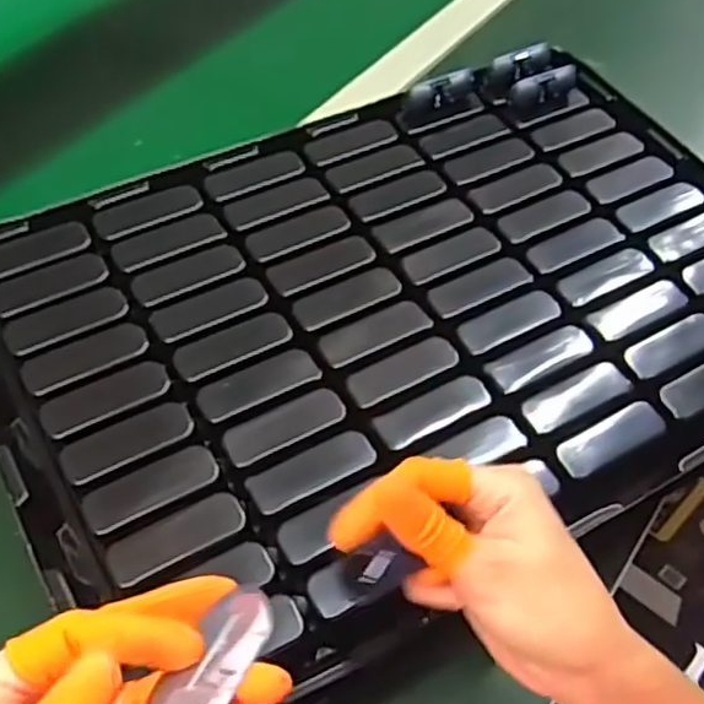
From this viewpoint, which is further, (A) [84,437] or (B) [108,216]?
(B) [108,216]

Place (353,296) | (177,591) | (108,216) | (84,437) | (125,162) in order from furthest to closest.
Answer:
(125,162) > (108,216) > (353,296) > (84,437) > (177,591)

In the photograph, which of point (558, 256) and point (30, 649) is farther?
point (558, 256)

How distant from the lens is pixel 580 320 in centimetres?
44.3

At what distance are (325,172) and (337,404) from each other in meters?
0.188

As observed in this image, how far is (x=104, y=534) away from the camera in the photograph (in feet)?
1.232

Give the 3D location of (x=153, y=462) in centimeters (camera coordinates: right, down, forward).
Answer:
(-9.9, 5.7, 40.0)

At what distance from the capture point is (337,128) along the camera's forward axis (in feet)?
1.886

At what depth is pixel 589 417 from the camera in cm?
40.9

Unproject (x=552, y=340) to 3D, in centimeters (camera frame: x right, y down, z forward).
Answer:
(11.5, -0.7, 44.0)

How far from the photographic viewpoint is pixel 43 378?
1.410ft

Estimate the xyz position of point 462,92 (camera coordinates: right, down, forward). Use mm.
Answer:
(80, -182, 572)

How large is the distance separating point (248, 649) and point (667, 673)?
0.162 meters

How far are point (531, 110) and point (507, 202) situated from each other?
9.6cm

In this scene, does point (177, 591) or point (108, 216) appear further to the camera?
point (108, 216)

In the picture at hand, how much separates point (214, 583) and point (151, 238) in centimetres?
27.8

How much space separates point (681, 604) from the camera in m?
0.941

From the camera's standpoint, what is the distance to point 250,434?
1.331 feet

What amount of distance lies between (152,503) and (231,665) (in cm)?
14.0

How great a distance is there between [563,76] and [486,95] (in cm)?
5.7

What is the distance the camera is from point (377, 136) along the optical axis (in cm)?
55.9

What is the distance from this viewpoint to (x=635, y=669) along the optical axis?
0.275 metres

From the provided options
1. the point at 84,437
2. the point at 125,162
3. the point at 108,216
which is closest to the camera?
the point at 84,437
